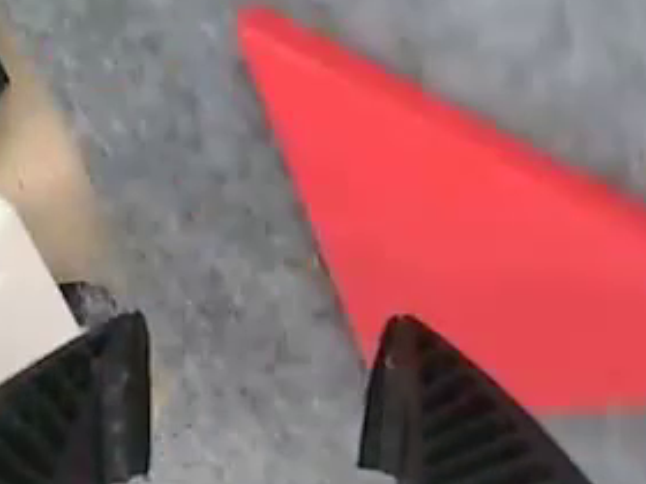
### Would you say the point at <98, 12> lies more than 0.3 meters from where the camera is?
No

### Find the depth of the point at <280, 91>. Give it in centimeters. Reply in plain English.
The z-distance from the camera to the point at <280, 91> is 14.3 centimeters.

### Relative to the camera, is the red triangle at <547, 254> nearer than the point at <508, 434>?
No

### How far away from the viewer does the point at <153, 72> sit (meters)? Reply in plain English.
Measured from the camera, the point at <153, 72> is 0.149 meters away.

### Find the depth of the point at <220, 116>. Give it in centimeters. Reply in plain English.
The point at <220, 116> is at a depth of 15.1 centimeters.

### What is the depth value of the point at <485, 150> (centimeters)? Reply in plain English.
The point at <485, 150> is at a depth of 14.3 centimeters.

